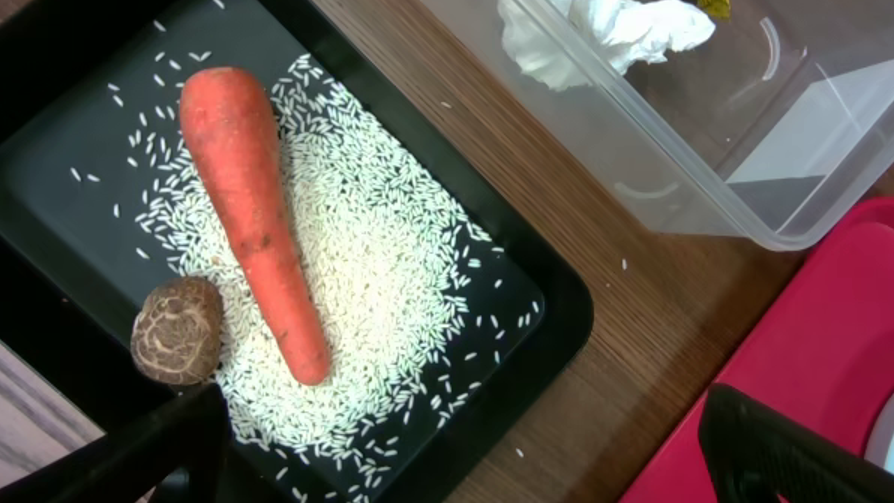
Question: gripper pushed 0.4 meters where it points... still short of the black tray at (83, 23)? (yes/no)
Answer: No.

Question: gripper pushed 0.24 meters where it points... still short of the white tissue? (yes/no)
Answer: No.

Question: Gripper vs the black tray in the camera picture: move up or move down to point straight at it?
Answer: Up.

Question: Compared with the jaws, is the black tray on the left or the right?
Answer: Left.

Question: What direction, left or right, puts the gripper in line with the white tissue?
Answer: Right.

